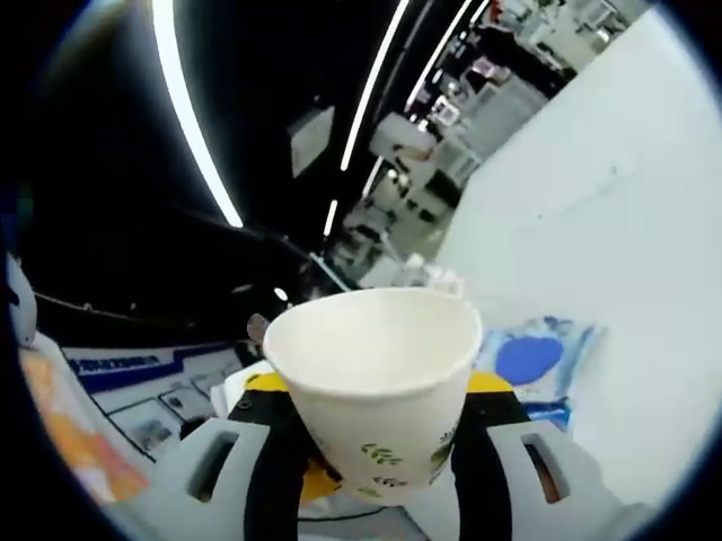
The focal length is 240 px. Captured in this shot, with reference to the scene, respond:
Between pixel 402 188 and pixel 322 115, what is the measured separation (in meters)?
1.961

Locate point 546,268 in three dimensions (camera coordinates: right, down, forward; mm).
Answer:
(285, 7, 317)

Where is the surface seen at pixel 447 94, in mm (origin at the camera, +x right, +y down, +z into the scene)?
(1074, -2472, 2685)

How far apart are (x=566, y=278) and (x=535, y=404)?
190mm

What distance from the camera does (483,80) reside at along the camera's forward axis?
1928 millimetres

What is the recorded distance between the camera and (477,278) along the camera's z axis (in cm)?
52.5

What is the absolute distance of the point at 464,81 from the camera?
2.158 metres

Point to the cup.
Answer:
(378, 378)

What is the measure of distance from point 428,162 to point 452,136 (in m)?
0.582

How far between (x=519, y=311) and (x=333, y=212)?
5052mm

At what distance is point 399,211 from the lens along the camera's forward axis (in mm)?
4415

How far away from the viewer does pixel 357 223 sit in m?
4.909

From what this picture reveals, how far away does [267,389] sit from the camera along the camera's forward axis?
0.079 metres

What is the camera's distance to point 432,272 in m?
0.427

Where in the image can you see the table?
(609, 192)

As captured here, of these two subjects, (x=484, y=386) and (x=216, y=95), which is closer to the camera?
(x=484, y=386)

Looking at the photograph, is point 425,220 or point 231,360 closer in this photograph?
point 231,360

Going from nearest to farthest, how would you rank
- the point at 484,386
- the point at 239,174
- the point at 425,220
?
1. the point at 484,386
2. the point at 239,174
3. the point at 425,220

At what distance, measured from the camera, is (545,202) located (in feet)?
1.301
